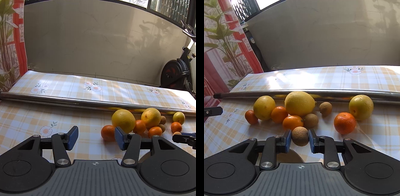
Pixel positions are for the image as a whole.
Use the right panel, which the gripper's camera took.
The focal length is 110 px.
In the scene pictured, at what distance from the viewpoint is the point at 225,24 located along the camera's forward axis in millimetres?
631

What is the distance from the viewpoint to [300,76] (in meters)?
0.393

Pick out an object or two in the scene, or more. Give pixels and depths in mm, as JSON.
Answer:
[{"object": "small brown round fruit", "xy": [300, 136], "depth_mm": 121}, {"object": "large yellow citrus", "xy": [300, 103], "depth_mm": 215}, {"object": "yellow-green fruit", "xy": [361, 107], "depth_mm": 172}]

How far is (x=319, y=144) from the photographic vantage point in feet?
0.303

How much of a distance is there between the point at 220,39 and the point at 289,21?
0.849 m

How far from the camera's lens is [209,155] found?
0.223m

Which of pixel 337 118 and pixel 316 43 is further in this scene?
pixel 316 43

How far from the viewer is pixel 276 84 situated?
0.400 meters

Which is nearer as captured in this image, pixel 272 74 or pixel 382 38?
pixel 272 74

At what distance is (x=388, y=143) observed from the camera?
137 mm

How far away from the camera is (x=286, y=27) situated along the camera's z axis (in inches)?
47.99

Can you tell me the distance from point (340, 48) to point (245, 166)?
1380 mm

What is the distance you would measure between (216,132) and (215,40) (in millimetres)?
771

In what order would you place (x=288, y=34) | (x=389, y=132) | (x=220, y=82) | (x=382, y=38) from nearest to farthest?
(x=389, y=132), (x=220, y=82), (x=382, y=38), (x=288, y=34)

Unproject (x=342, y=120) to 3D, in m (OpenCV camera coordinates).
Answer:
(0.065, 0.036, 0.172)

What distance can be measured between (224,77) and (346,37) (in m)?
1.273

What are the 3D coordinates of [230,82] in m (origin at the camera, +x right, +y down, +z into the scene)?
(-0.602, -0.137, 0.806)

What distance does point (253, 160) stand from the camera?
7.0 centimetres
